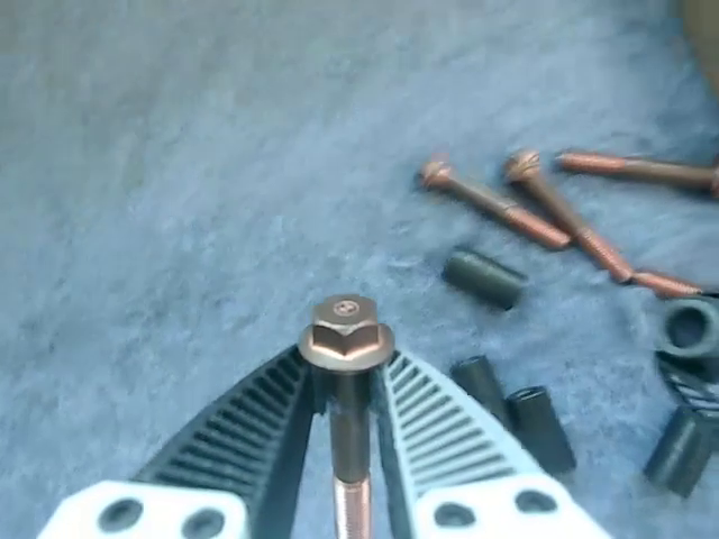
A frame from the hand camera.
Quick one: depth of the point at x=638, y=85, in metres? 0.236
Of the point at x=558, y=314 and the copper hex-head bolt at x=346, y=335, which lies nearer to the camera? copper hex-head bolt at x=346, y=335
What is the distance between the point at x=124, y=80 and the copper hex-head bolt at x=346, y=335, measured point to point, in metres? 0.242
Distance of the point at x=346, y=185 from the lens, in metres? 0.251
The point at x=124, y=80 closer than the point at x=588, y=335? nope
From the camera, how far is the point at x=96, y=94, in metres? 0.280
